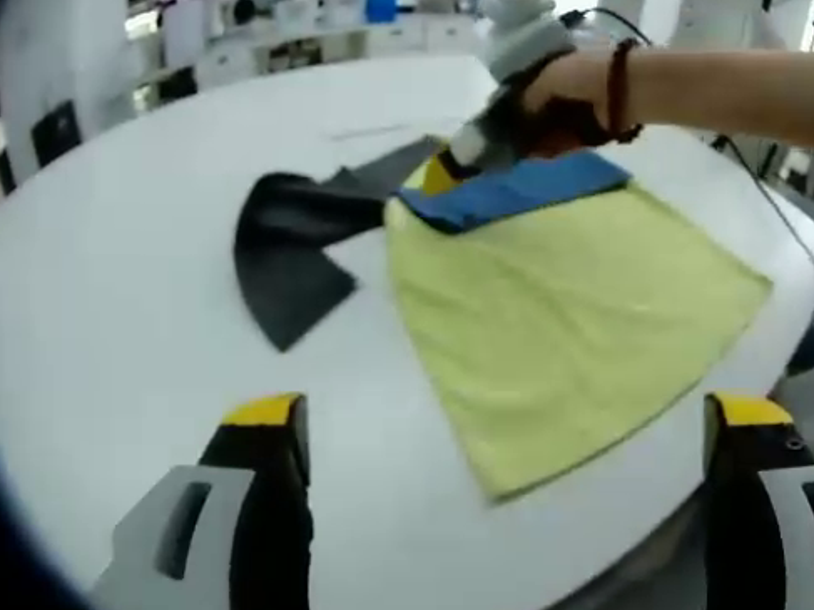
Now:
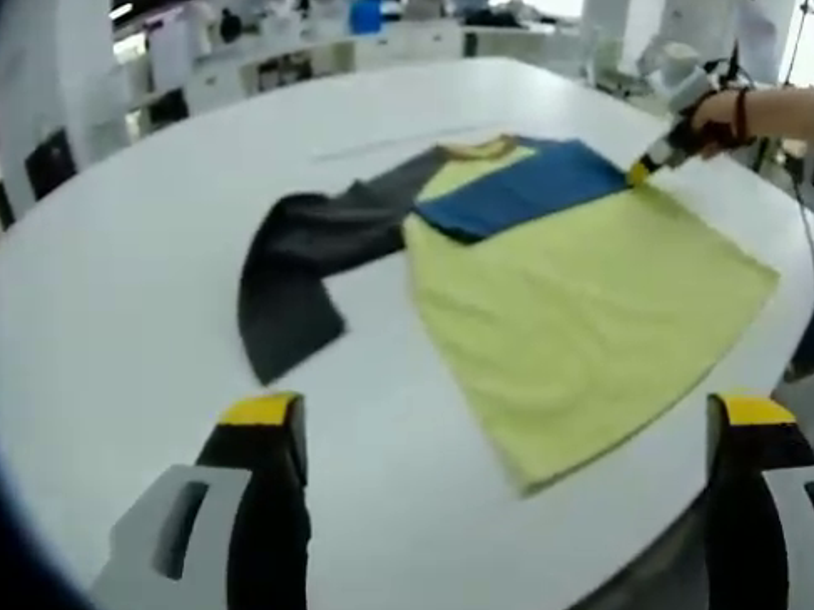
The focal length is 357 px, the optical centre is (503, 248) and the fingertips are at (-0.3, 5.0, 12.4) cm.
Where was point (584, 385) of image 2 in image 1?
[565, 389]
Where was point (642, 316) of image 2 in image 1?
[634, 314]
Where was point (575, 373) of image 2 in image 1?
[557, 376]
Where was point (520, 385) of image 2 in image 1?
[502, 381]
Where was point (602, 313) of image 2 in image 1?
[589, 314]
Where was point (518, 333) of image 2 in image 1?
[501, 332]
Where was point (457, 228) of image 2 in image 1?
[440, 218]
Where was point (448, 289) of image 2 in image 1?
[428, 283]
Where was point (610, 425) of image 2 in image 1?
[590, 434]
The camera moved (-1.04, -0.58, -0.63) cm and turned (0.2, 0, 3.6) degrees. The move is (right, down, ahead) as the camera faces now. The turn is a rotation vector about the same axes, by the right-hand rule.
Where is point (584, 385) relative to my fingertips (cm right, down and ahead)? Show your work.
In image 1: (565, 389)
Lens distortion: too large to triangulate
Depth: about 23.2 cm
Right of the camera: about 5.7 cm
Down from the camera: about 9.6 cm
From the fingertips = (right, down, depth) - fingertips = (5.7, 9.6, 23.2) - (-0.3, 5.0, 12.4) = (6.0, 4.6, 10.8) cm
Between the fingers? no
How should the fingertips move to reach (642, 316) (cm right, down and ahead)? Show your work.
In image 1: (634, 314)
Lens distortion: small
Corrected for the turn = (634, 314) rotated by (-0.2, 0, -3.6) degrees = (638, 307)
Shift in y = 307 - 316 = -9 px, too small to triangulate
Depth: about 28.4 cm
Right of the camera: about 11.9 cm
Down from the camera: about 5.8 cm
From the fingertips = (right, down, depth) - fingertips = (11.9, 5.8, 28.4) - (-0.3, 5.0, 12.4) = (12.2, 0.8, 16.0) cm
Between the fingers? no
